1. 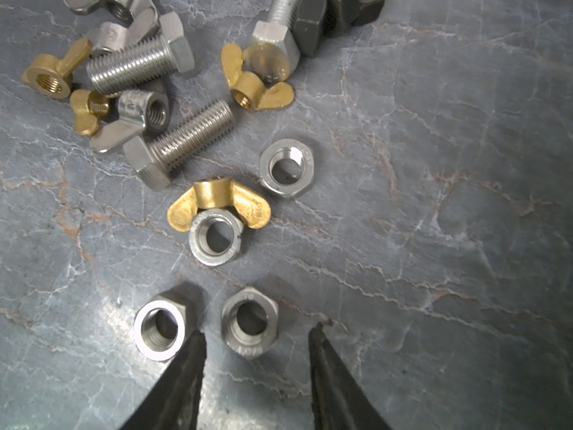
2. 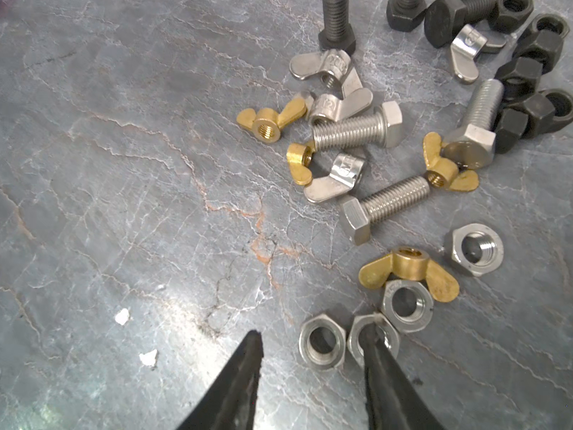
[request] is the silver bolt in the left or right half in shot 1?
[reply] left
